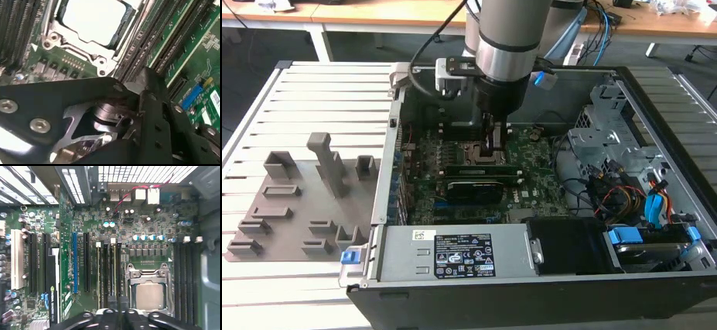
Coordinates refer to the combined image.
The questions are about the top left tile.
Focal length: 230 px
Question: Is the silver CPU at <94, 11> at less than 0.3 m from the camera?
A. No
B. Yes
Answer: B. Yes

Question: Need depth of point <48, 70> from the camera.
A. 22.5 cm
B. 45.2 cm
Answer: A. 22.5 cm

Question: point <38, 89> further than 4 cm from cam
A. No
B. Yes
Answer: B. Yes

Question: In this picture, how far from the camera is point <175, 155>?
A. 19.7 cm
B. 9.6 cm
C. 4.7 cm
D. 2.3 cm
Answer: B. 9.6 cm

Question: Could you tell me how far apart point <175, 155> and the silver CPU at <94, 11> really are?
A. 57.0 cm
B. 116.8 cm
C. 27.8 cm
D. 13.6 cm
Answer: D. 13.6 cm

